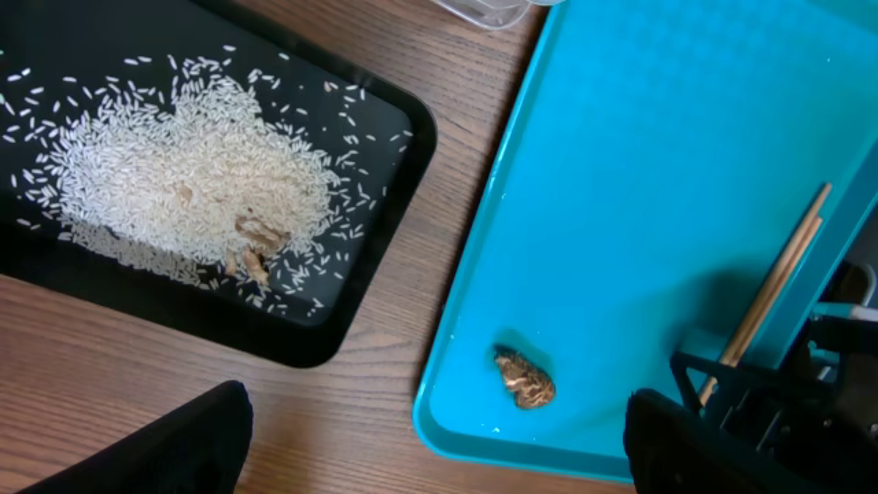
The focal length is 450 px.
[request] In this shot, which object is farther from the gripper's fingertips, the chopsticks at (x=775, y=287) or the teal tray at (x=645, y=163)? Answer in JSON.
[reply] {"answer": "chopsticks"}
[request] Going by the image alone, is the scrap at (x=523, y=380) on the right or the left of the chopsticks at (x=775, y=287)? Answer in JSON.
[reply] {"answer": "left"}
[request] Toward the scrap at (x=523, y=380) in the image: is the teal tray at (x=645, y=163) moved up or down? Answer in JSON.
[reply] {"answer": "down"}
[request] Will the fingertips stop short of the scrap at (x=523, y=380) if the gripper is pushed forward 10 inches? Answer in JSON.
[reply] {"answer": false}
